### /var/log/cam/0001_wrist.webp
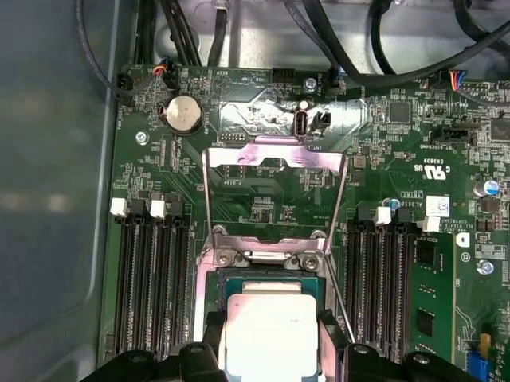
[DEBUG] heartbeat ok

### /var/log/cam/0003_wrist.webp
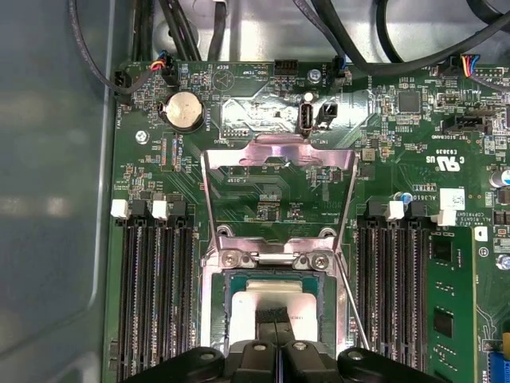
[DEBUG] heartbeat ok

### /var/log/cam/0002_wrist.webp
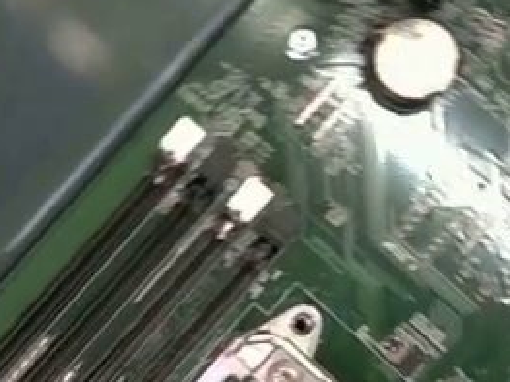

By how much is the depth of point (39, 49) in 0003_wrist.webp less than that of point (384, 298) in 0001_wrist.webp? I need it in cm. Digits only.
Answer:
4.9
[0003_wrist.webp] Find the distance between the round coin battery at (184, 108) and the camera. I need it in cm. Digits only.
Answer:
16.9
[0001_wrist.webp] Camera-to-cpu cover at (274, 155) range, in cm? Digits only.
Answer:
13.2
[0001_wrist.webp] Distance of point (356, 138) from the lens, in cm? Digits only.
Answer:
17.9
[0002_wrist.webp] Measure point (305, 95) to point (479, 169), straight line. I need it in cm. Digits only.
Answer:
4.7
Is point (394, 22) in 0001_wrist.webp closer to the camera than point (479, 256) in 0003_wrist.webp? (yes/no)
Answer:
No
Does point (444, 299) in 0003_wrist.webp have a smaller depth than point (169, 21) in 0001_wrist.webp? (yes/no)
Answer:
Yes
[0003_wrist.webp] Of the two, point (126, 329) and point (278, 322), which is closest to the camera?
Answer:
point (278, 322)
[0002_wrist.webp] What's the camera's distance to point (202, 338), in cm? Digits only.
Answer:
18.5
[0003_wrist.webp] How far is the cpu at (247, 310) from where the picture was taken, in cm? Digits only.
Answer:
15.9
